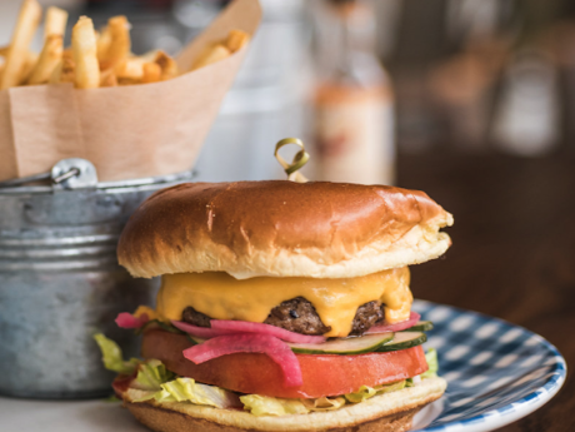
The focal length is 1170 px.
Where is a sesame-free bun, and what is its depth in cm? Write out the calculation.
Location: (281, 231)
Edges: (121, 236), (451, 223)
Size in the image = √((451 − 121)² + (236 − 223)²) = 330 px
True size ≈ 10.6 cm
Depth = focal length × true size ÷ size in the image = 1170 × 10.6 ÷ 330 = 37.6 cm
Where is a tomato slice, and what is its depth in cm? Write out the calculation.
Location: (271, 375)
Edges: (141, 354), (426, 370)
Size in the image = √((426 − 141)² + (370 − 354)²) = 285 px
True size ≈ 9.3 cm
Depth = focal length × true size ÷ size in the image = 1170 × 9.3 ÷ 285 = 38.2 cm
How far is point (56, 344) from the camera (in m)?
0.449
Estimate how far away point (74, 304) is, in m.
0.446
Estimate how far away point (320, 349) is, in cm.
37.5
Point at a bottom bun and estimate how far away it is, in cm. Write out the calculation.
Location: (314, 421)
Edges: (139, 421), (444, 391)
Size in the image = √((444 − 139)² + (421 − 391)²) = 306 px
True size ≈ 10.0 cm
Depth = focal length × true size ÷ size in the image = 1170 × 10.0 ÷ 306 = 38.2 cm
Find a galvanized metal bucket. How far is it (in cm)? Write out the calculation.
Location: (46, 277)
Edges: (44, 174), (49, 397)
Size in the image = √((49 − 44)² + (397 − 174)²) = 223 px
True size ≈ 8.5 cm
Depth = focal length × true size ÷ size in the image = 1170 × 8.5 ÷ 223 = 44.6 cm
